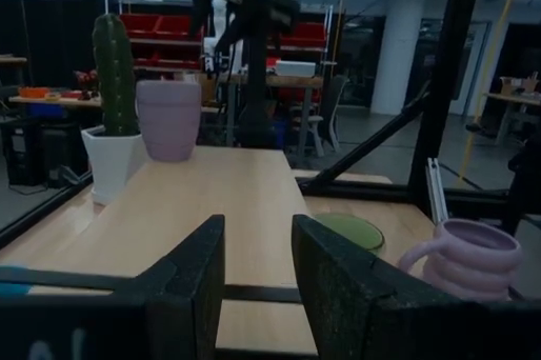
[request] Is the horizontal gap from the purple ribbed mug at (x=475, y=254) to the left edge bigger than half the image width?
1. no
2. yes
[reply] 2
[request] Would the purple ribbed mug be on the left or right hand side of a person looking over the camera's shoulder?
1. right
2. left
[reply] 1
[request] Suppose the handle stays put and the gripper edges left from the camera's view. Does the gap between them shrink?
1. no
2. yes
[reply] 1
